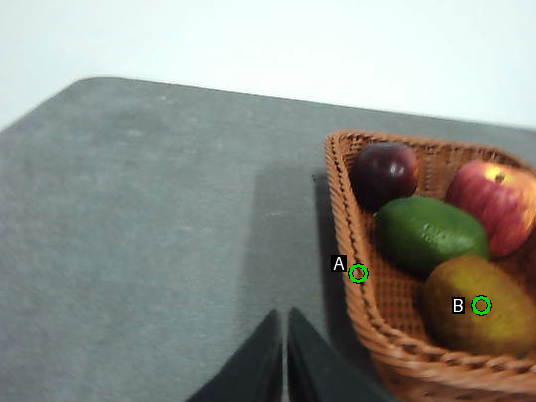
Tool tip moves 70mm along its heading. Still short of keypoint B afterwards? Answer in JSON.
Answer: {"result": true}
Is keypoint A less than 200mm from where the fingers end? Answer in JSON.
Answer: {"result": true}
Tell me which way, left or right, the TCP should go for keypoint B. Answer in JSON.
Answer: {"result": "right"}
